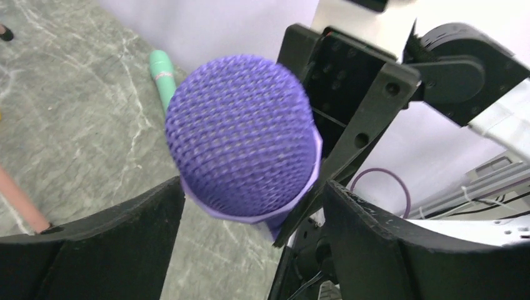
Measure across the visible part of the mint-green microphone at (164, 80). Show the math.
Physical span ≈ 3.7 cm
Endpoints: (155, 83), (174, 77)
Span in the image = √((174 − 155)² + (83 − 77)²) = 20 px
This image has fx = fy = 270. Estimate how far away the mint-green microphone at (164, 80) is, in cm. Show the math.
Depth = focal length × physical span / span in the image = 270 × 3.7 / 20 = 50.0 cm
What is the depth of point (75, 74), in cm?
45.2
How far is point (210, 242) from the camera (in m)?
0.416
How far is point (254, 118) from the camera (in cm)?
7.5
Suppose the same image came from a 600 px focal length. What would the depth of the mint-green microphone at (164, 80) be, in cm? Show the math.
Depth = focal length × physical span / span in the image = 600 × 3.7 / 20 = 111.0 cm
